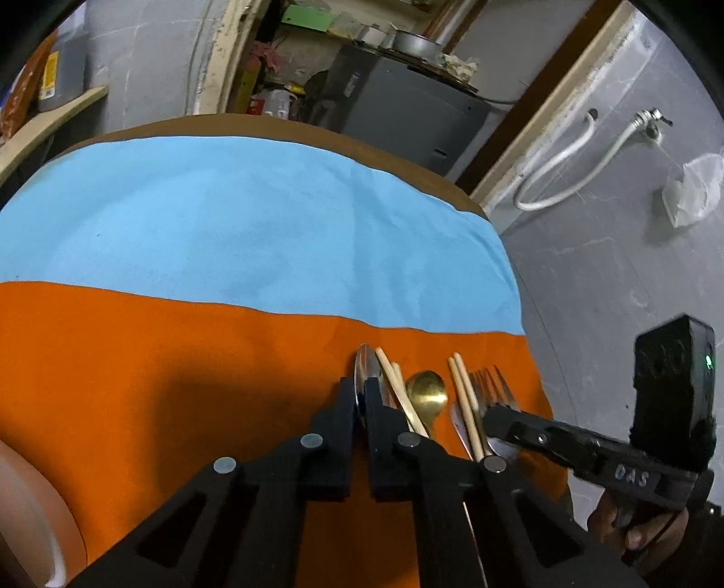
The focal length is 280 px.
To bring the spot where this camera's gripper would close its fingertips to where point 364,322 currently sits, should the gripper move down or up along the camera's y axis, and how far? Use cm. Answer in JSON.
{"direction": "up", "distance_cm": 3.1}

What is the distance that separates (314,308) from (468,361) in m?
0.11

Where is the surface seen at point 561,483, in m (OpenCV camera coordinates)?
(0.167, 0.138, 0.151)

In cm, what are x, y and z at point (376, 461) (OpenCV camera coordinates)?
(0.5, 4.3, 7.3)

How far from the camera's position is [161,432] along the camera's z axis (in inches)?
3.24

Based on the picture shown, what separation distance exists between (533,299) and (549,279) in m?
0.07

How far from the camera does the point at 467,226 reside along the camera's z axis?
257 mm

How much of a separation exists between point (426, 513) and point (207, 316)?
4.54 inches

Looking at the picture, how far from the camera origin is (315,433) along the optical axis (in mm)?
85

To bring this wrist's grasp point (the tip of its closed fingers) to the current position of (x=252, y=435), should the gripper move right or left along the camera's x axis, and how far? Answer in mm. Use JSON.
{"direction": "left", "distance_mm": 43}

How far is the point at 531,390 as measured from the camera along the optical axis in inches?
7.76

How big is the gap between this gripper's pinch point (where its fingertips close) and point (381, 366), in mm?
21

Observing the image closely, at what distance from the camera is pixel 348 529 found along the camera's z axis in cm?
9.4

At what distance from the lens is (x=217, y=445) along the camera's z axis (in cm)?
9.1

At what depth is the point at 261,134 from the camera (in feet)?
0.62

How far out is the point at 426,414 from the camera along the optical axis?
0.14 metres

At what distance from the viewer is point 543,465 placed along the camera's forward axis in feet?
0.50

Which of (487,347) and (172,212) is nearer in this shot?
(172,212)

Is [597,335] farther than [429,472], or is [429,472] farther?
[597,335]

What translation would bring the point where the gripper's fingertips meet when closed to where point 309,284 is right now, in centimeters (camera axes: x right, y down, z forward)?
(-2.6, -5.1, 1.7)

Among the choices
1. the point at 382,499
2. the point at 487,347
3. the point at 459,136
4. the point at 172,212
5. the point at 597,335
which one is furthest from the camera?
the point at 459,136

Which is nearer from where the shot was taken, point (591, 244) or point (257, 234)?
point (257, 234)

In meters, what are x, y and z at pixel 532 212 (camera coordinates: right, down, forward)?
(0.499, -0.293, 0.646)

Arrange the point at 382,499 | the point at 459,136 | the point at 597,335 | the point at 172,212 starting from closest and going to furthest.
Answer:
the point at 382,499
the point at 172,212
the point at 597,335
the point at 459,136

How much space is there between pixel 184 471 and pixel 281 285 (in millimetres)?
101

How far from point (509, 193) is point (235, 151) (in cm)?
71.7

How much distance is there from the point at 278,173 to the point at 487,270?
200mm
